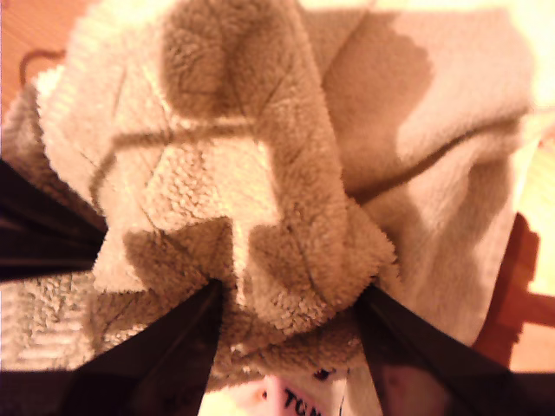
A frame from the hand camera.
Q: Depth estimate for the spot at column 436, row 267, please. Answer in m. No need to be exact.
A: 0.14 m
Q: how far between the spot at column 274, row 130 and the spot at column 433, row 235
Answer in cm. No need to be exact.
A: 7 cm
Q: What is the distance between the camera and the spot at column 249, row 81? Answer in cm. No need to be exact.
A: 10 cm
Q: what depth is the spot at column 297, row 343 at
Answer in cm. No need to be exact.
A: 12 cm
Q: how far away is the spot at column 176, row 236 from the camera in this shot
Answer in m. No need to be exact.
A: 0.11 m
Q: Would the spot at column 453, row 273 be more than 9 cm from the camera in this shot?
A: yes
